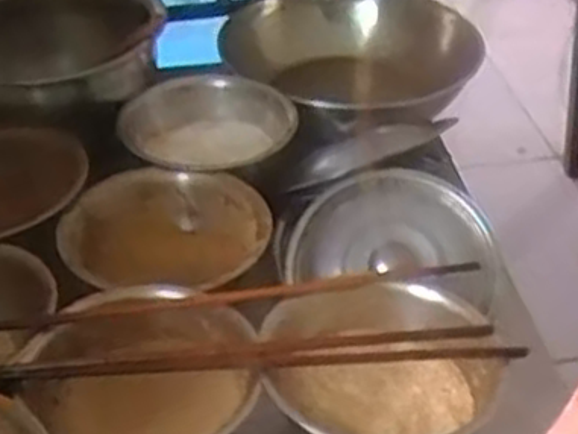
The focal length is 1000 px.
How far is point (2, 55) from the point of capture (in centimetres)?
109.8

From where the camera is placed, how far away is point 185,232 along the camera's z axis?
949 mm

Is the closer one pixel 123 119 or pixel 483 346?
pixel 483 346

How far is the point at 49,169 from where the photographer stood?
3.285 feet

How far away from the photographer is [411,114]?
42.97 inches

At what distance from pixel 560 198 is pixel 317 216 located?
1.403 meters

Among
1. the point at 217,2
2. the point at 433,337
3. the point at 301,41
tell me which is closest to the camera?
the point at 433,337

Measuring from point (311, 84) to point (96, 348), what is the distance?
1.875ft

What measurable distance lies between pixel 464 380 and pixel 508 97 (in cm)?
151.6

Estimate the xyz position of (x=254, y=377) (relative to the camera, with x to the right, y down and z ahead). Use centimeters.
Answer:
(-2.7, 12.2, 76.5)

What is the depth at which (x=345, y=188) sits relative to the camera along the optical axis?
3.014 feet

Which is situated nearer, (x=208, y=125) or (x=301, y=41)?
(x=208, y=125)

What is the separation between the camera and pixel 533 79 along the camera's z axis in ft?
7.353

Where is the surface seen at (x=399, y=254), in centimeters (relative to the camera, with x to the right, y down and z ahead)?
(9.4, 3.1, 85.6)

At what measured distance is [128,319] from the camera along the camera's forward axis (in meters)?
0.800

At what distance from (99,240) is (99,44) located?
34.6 centimetres

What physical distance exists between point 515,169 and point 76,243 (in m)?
1.491

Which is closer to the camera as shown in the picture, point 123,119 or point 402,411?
point 402,411

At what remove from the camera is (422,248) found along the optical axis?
33.91 inches

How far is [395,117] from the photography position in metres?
1.074

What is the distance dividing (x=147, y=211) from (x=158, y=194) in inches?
0.90

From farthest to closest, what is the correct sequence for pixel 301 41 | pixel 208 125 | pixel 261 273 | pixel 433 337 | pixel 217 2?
1. pixel 217 2
2. pixel 301 41
3. pixel 208 125
4. pixel 261 273
5. pixel 433 337

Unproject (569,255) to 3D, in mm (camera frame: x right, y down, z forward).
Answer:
(595, 82, 2161)
